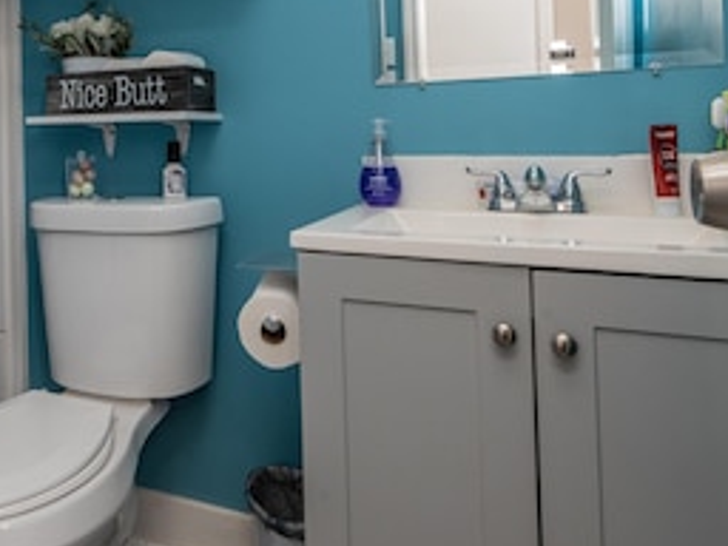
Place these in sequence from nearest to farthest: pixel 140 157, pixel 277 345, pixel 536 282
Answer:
pixel 536 282
pixel 277 345
pixel 140 157

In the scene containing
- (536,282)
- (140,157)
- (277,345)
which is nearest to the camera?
(536,282)

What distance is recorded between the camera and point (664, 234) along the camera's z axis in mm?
1198

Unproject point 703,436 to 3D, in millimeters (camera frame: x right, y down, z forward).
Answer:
(364, 172, 1018)

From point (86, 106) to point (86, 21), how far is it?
0.68 ft

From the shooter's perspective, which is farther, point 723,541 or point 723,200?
point 723,541

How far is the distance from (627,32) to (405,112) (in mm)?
394

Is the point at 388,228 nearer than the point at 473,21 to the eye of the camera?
Yes

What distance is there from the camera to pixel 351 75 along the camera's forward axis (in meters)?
1.43

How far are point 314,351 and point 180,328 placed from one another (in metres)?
0.45

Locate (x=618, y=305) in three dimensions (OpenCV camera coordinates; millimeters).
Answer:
(286, 25, 1006)

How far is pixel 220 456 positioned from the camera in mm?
1652

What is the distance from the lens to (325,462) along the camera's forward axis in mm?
1122

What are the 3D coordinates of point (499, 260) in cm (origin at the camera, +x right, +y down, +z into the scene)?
(16, -3, 101)

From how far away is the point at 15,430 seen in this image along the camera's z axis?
3.81 feet

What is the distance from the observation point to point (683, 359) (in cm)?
100

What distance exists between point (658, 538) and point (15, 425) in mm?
958

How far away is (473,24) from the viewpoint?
1400mm

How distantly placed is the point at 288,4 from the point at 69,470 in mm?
1016

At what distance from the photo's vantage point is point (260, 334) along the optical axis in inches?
50.2

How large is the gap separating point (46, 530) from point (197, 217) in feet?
2.13

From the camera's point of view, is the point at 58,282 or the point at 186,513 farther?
the point at 186,513

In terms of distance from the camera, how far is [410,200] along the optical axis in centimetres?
144
